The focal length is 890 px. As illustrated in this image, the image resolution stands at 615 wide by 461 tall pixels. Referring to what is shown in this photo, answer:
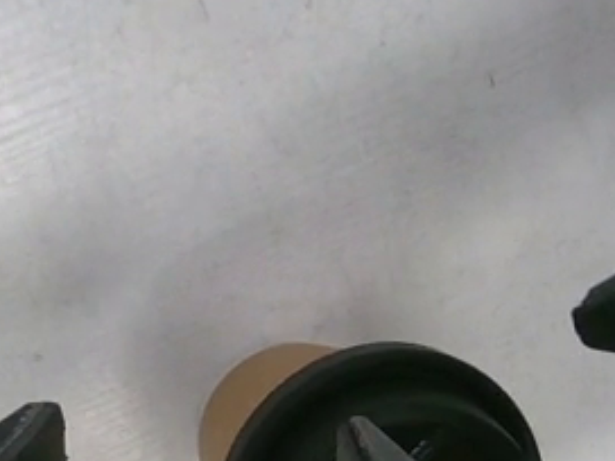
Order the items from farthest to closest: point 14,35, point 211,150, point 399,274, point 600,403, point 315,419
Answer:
point 600,403 > point 399,274 > point 211,150 > point 14,35 > point 315,419

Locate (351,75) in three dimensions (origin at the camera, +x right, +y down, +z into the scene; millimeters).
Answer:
(14, -52, 311)

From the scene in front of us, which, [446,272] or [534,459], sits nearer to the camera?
[534,459]

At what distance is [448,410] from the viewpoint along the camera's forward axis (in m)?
0.215

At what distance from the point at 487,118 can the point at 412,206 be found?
42 millimetres

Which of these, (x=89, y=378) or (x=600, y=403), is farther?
(x=600, y=403)

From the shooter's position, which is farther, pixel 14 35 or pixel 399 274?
pixel 399 274

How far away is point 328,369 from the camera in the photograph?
217 millimetres

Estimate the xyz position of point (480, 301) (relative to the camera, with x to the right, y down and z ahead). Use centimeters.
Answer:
(6.3, 2.7, 33.2)

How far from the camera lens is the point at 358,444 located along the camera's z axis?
5.02 inches

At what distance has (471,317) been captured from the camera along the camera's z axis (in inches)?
13.03

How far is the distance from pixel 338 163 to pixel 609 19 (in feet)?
0.382

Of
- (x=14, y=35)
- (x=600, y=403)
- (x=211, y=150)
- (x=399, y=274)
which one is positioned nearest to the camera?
(x=14, y=35)

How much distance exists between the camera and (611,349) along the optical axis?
217 mm

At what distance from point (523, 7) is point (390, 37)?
5.2 centimetres

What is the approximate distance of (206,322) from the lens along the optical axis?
0.978 feet

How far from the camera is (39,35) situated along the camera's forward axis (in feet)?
0.906

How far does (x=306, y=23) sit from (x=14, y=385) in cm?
15.3

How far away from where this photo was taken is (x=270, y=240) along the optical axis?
304 millimetres

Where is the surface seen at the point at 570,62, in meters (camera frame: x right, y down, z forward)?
(0.094, -0.060, 0.338)

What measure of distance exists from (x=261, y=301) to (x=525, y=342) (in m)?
0.105

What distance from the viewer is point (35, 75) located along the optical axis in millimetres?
276

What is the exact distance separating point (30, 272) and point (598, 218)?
209mm
